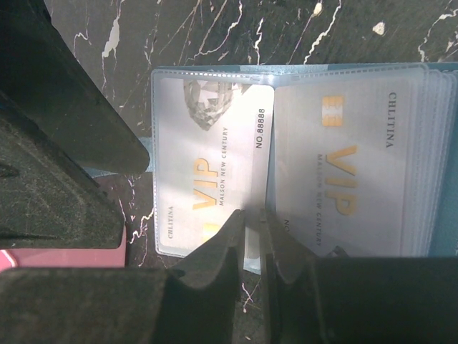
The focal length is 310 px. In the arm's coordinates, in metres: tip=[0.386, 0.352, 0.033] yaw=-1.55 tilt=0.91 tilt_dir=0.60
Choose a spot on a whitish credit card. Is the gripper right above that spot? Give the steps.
Whitish credit card: pixel (212, 114)
Spot straight below the gripper: (244, 210)
Error right in the picture ≈ -0.011 m
Error up in the picture ≈ 0.046 m
Picture right, in the arm's axes = (cos(yaw), sin(yaw)) = (cos(-1.55), sin(-1.55)) = (0.021, -1.000)
Picture up, in the arm's axes = (-sin(yaw), cos(yaw)) = (1.000, 0.021)
Move = error right * picture right + error up * picture up = -0.011 * (0.021, -1.000) + 0.046 * (1.000, 0.021) = (0.046, 0.012) m
New position = tip + move = (0.386, 0.352) + (0.046, 0.012) = (0.432, 0.364) m
Length of the move = sqrt(0.046^2 + 0.012^2) = 0.048 m
Lined up (within 0.02 m)? 0.048 >= 0.02, so no
